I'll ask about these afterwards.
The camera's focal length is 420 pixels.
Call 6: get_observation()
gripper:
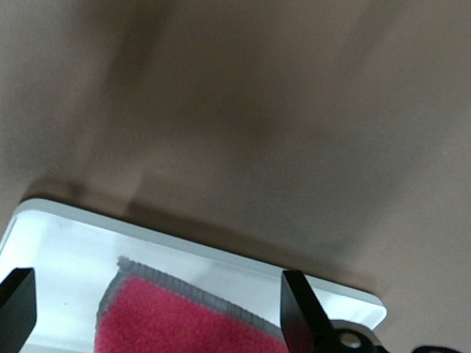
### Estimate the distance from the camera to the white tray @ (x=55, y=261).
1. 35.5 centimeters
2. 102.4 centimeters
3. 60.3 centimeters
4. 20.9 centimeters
4.

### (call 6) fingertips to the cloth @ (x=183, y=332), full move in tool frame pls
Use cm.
right: 0.9 centimeters, down: 1.7 centimeters, back: 1.0 centimeters

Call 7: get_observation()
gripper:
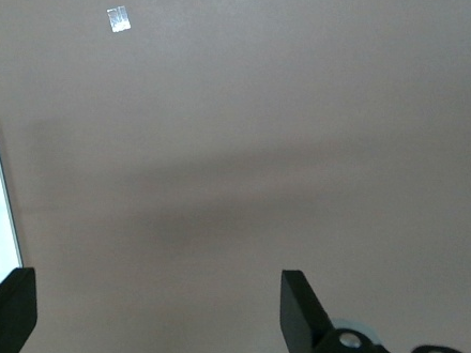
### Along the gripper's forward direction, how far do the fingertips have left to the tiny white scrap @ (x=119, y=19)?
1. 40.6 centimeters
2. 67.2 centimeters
1.

